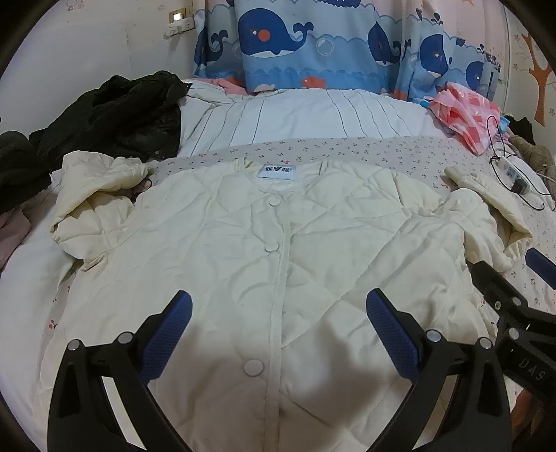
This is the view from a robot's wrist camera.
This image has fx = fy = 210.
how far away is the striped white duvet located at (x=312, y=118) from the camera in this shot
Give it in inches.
About 21.8 in
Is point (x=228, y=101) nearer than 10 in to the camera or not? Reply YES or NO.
NO
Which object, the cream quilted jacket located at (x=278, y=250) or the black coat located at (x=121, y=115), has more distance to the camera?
The black coat
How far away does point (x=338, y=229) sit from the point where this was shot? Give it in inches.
About 10.0 in
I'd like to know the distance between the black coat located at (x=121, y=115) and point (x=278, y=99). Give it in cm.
About 51.4 cm
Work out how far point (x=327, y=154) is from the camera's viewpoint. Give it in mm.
About 449 mm
